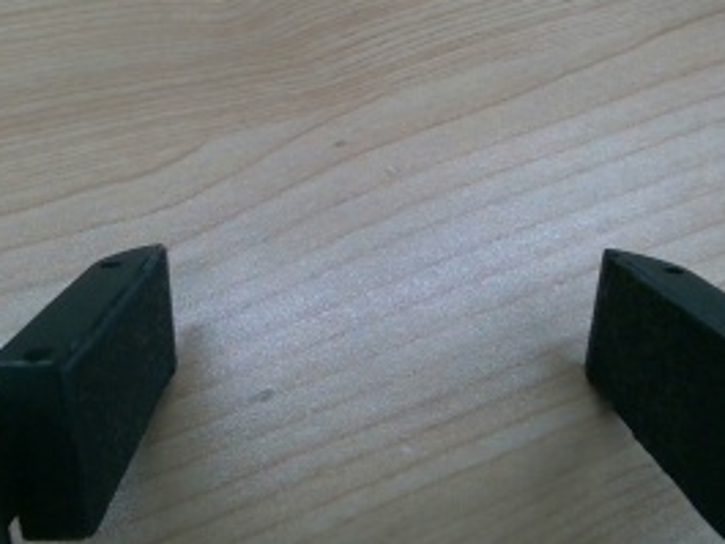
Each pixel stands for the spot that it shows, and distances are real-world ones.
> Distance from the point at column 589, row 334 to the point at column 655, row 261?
Best guess: 22 millimeters.
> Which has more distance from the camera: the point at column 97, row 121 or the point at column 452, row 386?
Farther: the point at column 97, row 121
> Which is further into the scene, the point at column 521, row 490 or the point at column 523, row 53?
Probably the point at column 523, row 53.
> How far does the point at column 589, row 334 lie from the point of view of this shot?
The camera is 105 millimeters from the point at column 589, row 334.
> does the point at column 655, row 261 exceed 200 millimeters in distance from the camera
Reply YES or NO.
NO.
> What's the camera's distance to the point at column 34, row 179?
Looks like 118 millimeters.
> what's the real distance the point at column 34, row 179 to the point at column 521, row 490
roughly 111 millimeters
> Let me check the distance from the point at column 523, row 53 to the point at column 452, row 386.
approx 85 millimeters
